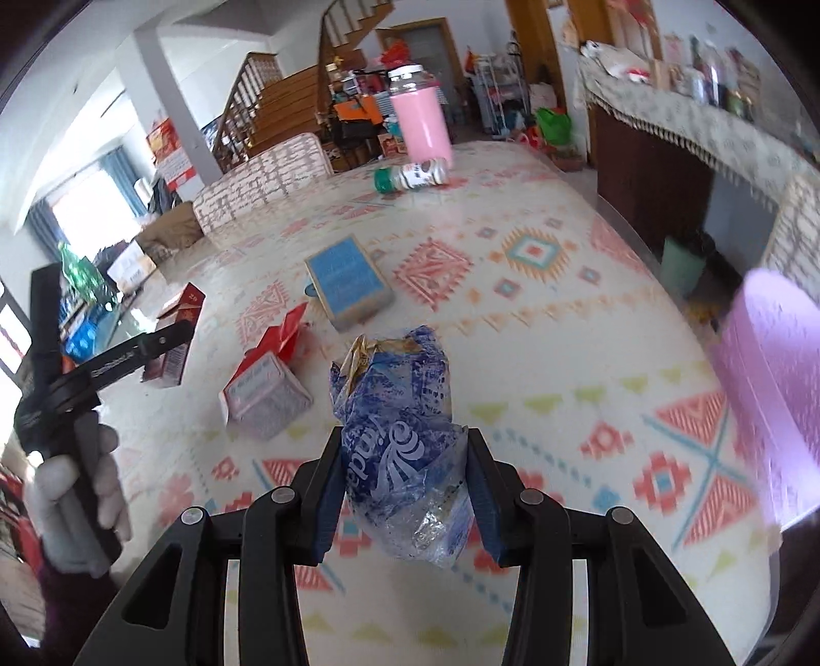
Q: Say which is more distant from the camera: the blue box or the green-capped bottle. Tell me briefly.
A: The green-capped bottle lies farther out.
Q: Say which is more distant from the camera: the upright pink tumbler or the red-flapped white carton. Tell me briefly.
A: The upright pink tumbler lies farther out.
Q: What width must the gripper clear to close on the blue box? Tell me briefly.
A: roughly 54 millimetres
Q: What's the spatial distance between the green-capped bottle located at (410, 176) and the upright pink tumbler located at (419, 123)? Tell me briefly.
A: The distance is about 92 millimetres.
